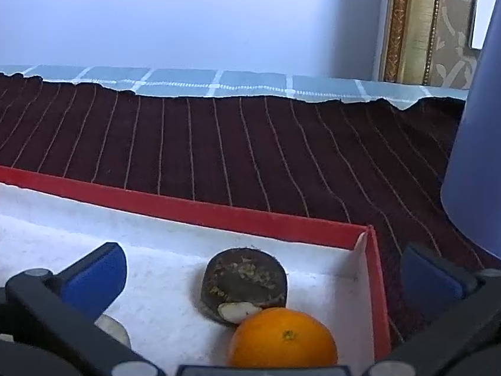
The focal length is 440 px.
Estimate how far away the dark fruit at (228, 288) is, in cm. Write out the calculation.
Real size ≈ 4.1 cm
Opposite edges: (199, 301), (282, 266)
Size in pixels = √((282 - 199)² + (301 - 266)²) = 90 px
Depth = focal length · real size / size in pixels = 440 · 4.1 / 90 = 20.0 cm
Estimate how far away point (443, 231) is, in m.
0.27
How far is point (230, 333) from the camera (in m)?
0.19
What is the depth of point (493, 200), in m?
0.25
